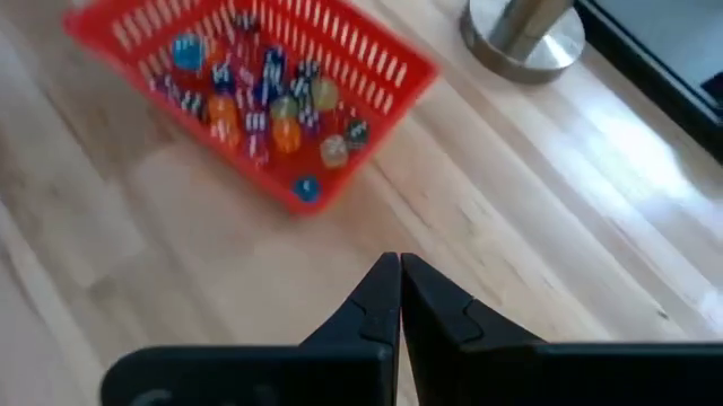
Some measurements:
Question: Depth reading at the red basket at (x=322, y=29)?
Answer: About 22 cm.

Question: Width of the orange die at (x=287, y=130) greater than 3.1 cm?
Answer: No.

